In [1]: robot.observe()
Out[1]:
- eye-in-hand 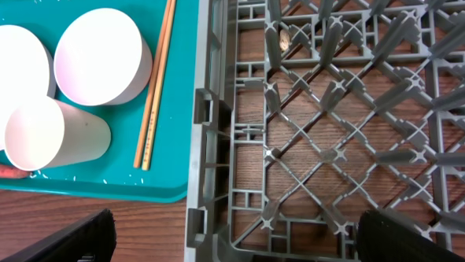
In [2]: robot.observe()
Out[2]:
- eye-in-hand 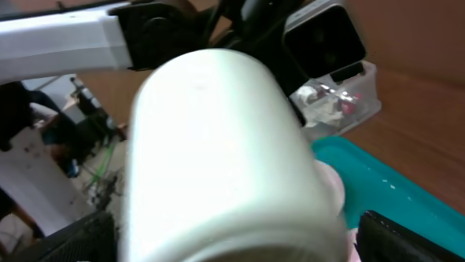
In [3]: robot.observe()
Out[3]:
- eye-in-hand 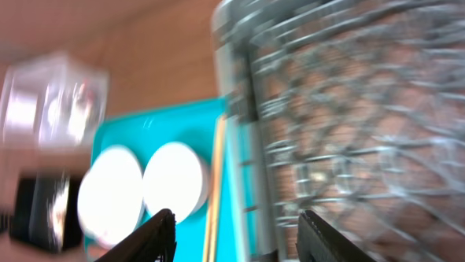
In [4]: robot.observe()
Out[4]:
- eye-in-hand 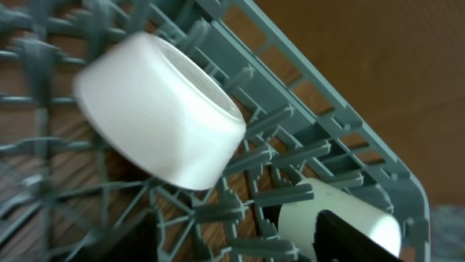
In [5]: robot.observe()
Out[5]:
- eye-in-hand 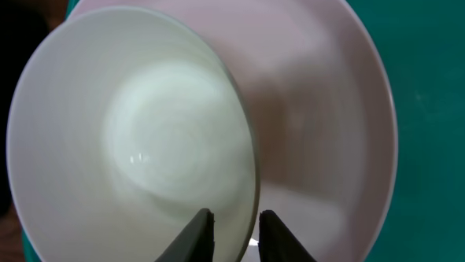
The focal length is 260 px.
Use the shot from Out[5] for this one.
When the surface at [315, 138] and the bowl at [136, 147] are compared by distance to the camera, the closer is the surface at [315, 138].
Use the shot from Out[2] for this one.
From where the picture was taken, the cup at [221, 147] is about 0.068 meters away.
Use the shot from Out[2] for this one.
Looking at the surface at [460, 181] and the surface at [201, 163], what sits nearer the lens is the surface at [201, 163].
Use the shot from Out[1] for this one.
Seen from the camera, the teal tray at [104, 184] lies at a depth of 0.327 meters.
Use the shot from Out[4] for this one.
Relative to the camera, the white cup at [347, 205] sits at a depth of 0.220 meters.
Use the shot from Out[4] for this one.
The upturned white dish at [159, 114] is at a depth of 0.144 meters.
